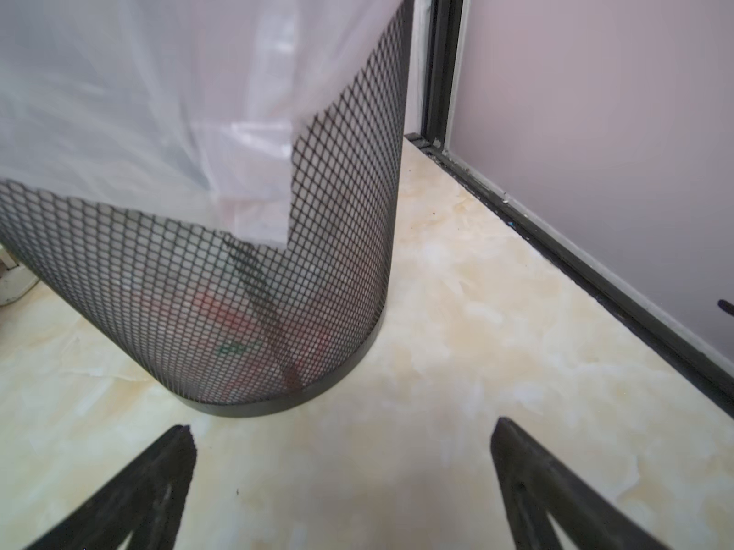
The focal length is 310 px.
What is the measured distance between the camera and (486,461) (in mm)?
167

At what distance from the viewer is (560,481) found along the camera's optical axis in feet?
0.239

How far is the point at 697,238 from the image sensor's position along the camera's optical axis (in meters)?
0.252

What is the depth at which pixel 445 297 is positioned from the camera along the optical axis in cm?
24.1

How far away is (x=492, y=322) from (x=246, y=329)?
0.169 metres

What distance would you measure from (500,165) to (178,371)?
1.374ft

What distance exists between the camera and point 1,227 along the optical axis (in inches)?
3.24

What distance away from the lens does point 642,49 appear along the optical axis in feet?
0.805

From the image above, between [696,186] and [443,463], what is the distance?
0.261 m

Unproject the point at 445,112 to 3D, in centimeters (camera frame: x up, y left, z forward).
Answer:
(23.2, -11.7, 47.4)

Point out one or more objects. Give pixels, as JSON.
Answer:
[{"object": "mesh bin", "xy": [150, 266]}]

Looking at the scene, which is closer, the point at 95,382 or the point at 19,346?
the point at 95,382

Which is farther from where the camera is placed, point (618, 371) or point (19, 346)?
point (19, 346)

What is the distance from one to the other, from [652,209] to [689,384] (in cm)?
14.2

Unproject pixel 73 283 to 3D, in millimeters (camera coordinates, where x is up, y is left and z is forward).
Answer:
(-3, 102, 98)

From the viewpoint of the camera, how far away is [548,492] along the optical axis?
76mm

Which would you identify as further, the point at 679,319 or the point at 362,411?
the point at 679,319

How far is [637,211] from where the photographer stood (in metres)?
0.281
